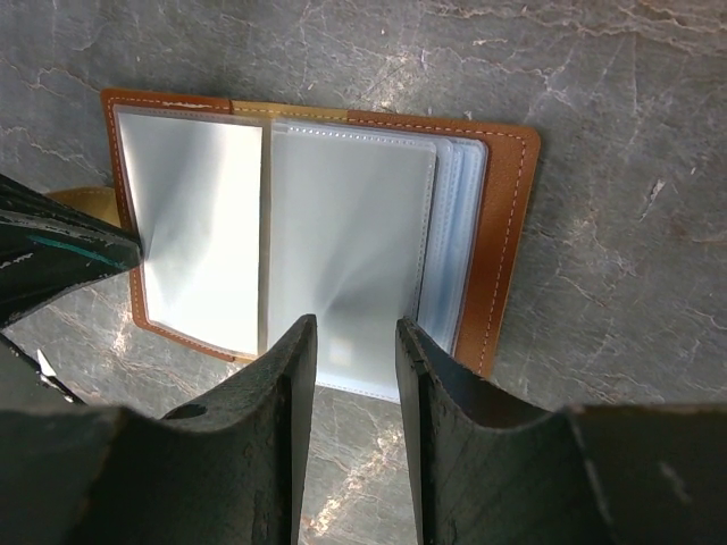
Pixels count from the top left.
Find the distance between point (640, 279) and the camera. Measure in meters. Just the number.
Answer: 0.132
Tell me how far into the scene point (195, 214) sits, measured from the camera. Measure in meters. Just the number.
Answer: 0.173
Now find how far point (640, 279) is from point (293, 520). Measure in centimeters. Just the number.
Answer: 11.7
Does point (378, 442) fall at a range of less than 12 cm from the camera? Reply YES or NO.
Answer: NO.
